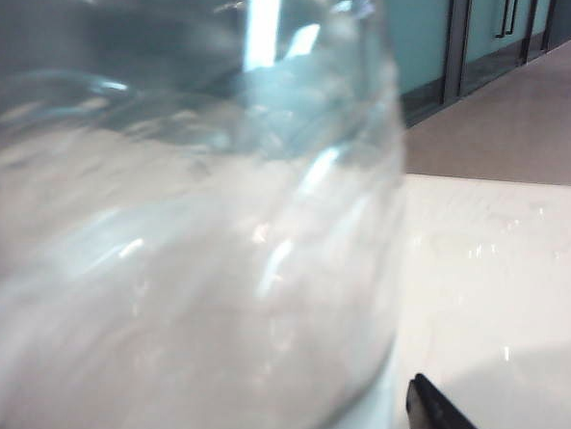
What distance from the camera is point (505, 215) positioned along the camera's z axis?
1.105ft

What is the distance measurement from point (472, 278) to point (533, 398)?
0.09 m

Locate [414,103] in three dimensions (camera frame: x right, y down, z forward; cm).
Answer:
(93.5, -80.3, 318.4)

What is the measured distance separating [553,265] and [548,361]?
0.291 ft

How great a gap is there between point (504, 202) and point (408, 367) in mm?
200

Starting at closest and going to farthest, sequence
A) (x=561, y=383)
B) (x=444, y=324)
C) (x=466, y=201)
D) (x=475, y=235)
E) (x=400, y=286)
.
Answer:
1. (x=561, y=383)
2. (x=444, y=324)
3. (x=400, y=286)
4. (x=475, y=235)
5. (x=466, y=201)

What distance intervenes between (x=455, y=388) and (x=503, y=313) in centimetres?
6.4

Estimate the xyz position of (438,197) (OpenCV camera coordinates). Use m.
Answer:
(0.130, -0.015, 0.373)

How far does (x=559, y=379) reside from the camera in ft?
0.66

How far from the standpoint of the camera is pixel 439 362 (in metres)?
0.22

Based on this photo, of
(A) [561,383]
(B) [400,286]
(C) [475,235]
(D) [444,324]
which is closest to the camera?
(A) [561,383]

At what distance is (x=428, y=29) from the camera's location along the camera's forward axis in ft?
10.39

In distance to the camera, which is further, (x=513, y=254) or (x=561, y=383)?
(x=513, y=254)

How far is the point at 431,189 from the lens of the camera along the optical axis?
15.15 inches

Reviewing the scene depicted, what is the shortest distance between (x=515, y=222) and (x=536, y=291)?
0.08 metres

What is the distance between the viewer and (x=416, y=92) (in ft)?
10.47

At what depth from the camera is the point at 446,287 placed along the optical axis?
267 mm

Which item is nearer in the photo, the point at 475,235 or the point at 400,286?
the point at 400,286

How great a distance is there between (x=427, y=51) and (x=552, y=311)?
3348 millimetres

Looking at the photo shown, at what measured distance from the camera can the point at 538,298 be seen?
0.827ft

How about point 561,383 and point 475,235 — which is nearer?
point 561,383

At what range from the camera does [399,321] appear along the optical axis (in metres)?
0.24

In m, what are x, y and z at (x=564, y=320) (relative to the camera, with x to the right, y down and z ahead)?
(0.150, 0.057, 0.235)
